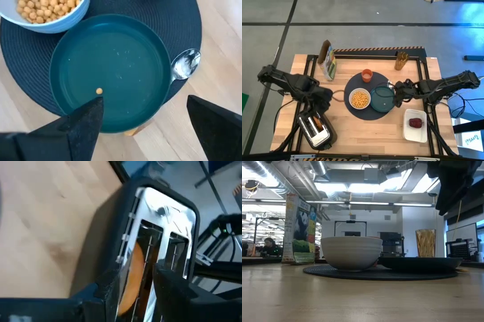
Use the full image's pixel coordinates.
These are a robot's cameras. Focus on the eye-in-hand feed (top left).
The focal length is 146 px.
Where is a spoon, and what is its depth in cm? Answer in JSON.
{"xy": [185, 64], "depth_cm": 25.6}
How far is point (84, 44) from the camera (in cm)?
26.4
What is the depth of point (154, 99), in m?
0.242
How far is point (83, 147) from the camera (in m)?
0.071
